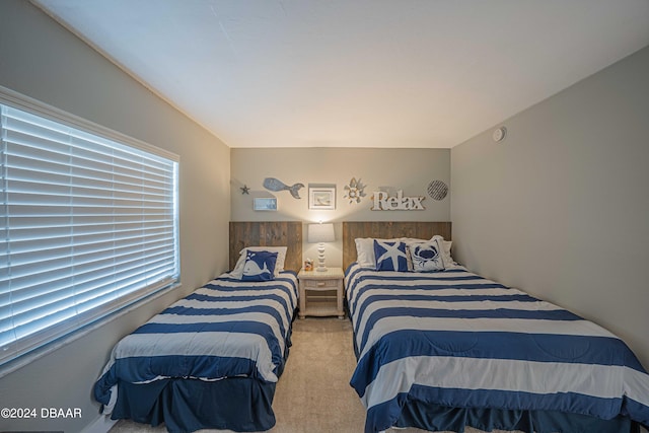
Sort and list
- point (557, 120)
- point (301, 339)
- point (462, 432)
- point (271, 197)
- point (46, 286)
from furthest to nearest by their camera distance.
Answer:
point (271, 197) > point (301, 339) > point (557, 120) > point (462, 432) > point (46, 286)

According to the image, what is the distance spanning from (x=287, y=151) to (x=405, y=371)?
2991mm

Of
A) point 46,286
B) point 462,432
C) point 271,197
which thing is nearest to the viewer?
point 46,286

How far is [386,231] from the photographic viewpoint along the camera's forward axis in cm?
358

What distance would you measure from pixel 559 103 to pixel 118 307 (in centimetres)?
369

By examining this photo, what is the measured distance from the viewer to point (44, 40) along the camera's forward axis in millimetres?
1215

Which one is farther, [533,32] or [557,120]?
[557,120]

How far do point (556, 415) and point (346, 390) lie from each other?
131cm

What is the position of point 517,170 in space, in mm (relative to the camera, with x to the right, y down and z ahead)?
(1937, -457, 2463)

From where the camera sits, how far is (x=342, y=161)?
11.7ft

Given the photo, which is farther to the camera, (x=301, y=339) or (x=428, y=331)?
(x=301, y=339)

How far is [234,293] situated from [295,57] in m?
2.10

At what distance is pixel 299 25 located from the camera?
1.28 metres

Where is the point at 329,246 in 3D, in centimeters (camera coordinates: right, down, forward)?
(7, 45, 360)

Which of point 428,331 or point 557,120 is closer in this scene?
point 428,331

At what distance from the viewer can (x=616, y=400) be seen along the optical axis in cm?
139

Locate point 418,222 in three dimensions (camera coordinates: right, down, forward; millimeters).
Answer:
(1380, 90, 3615)

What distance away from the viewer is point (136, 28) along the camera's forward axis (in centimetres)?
131

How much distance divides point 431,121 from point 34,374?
338 centimetres

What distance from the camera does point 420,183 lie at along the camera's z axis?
363cm

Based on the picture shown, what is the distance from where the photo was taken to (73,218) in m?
1.37

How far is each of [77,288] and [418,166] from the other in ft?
12.3

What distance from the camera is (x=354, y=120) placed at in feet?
8.33
